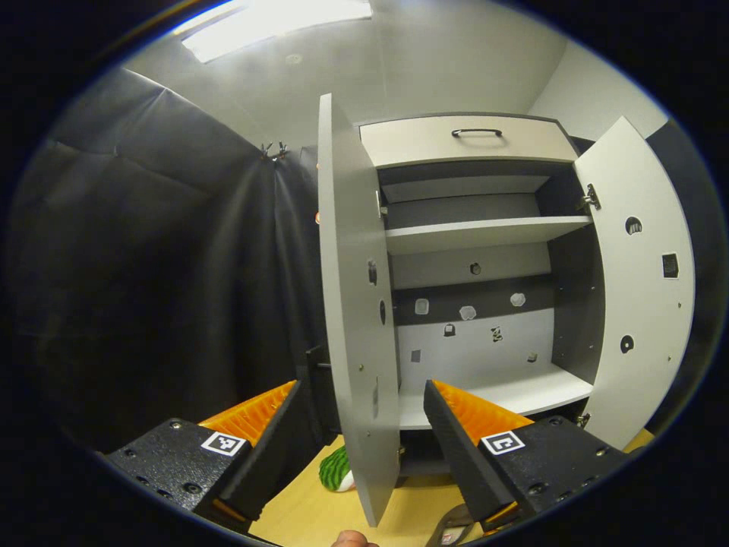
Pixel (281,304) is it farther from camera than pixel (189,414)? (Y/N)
Y
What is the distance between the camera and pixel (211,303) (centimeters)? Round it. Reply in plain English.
Looks like 51 cm.
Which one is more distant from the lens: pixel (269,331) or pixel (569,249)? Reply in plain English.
Pixel (269,331) is further away.
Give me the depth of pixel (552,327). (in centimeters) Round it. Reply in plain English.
Close to 57 cm.
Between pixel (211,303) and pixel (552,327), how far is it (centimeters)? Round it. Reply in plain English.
Best guess: 97 cm.
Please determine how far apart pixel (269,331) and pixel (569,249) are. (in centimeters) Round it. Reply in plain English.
It's about 93 cm.
